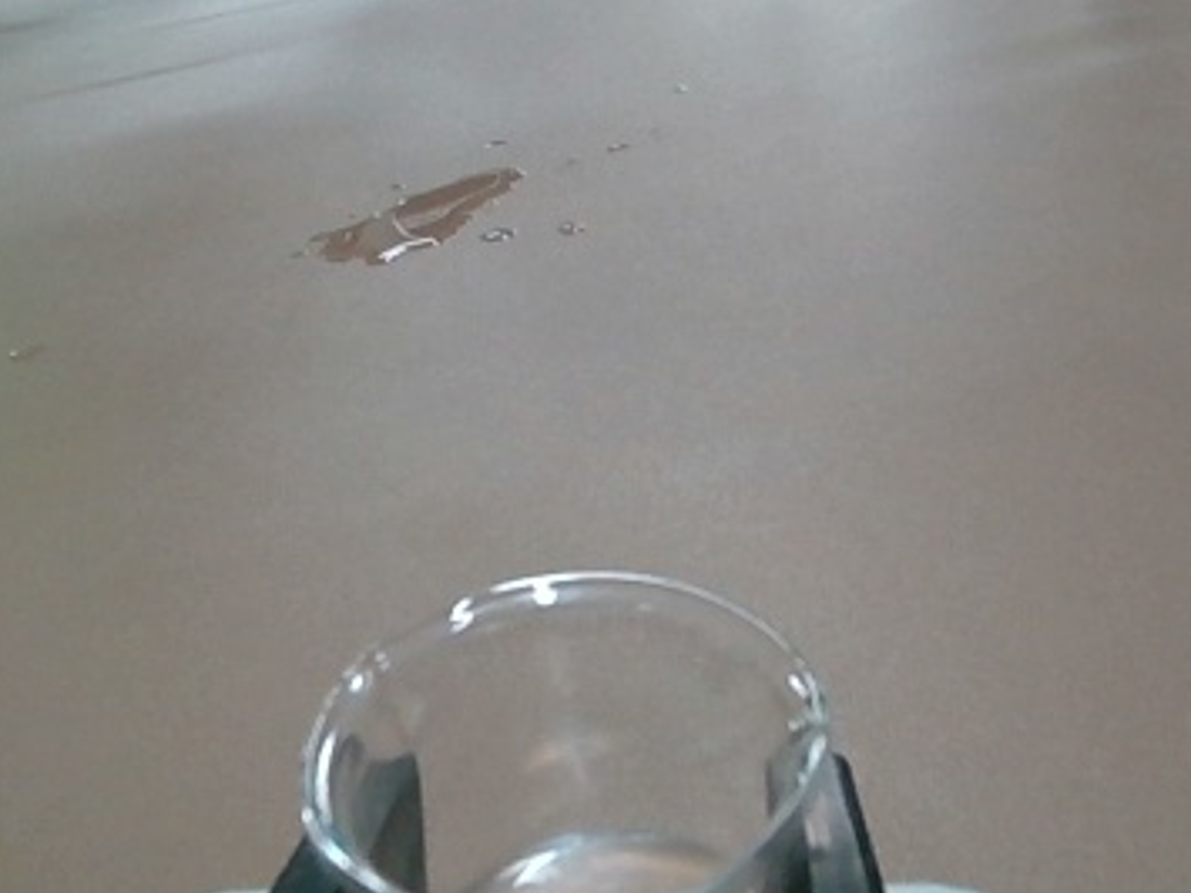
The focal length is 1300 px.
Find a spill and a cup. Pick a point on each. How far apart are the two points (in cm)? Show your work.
Spill: pixel (421, 219), depth ≈ 47.4 cm
Cup: pixel (561, 787), depth ≈ 15.6 cm
Gap across the image ≈ 12.7 cm
Depth gap = 47.4 - 15.6 = 31.8 cm
Distance = √(gap across the image² + depth gap²) = √(12.7² + 31.8²) = 34.2 cm
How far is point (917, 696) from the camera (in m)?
0.21
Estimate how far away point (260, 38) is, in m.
0.89
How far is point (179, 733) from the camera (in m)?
0.23
